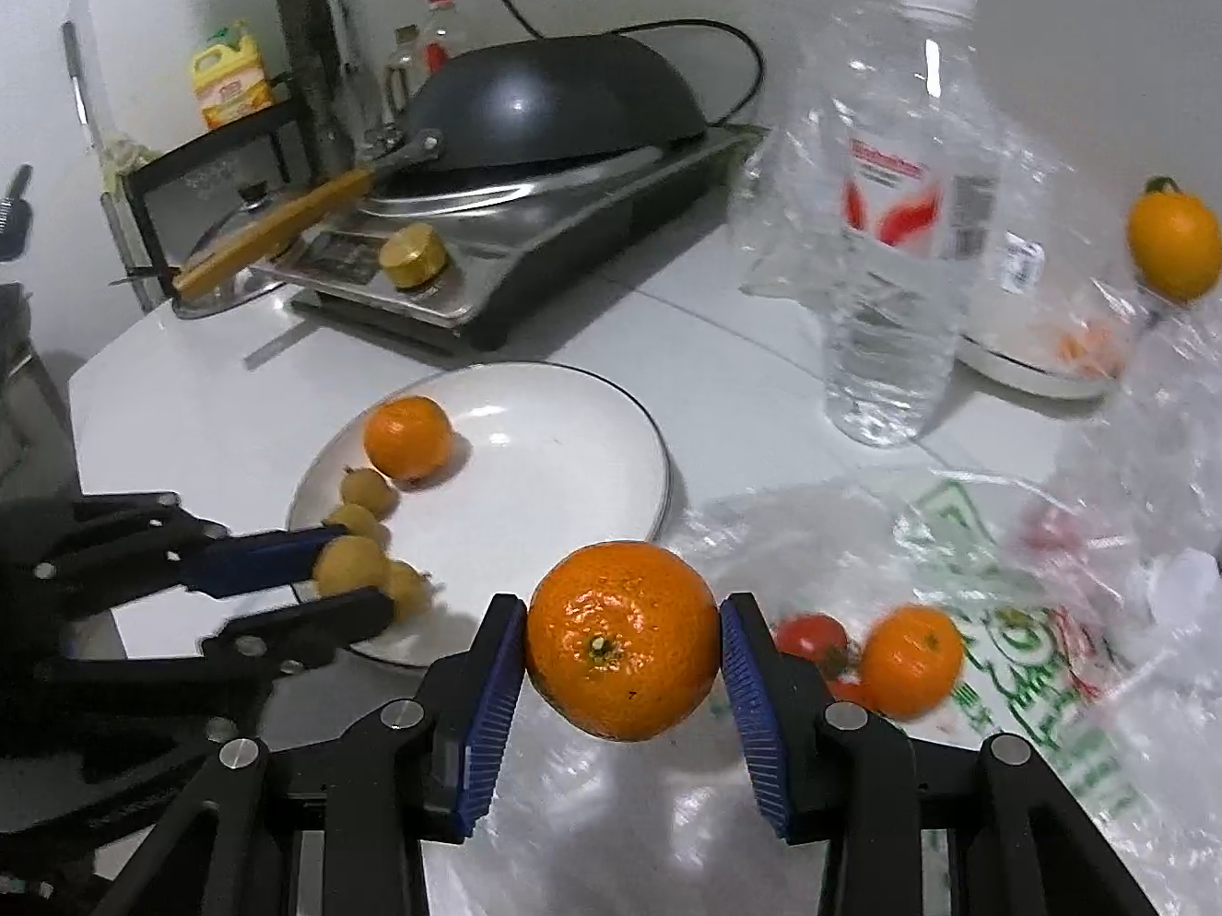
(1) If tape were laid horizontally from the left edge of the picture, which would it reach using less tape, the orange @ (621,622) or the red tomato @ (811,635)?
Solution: the orange
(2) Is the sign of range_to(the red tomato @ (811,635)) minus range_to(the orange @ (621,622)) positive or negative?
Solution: positive
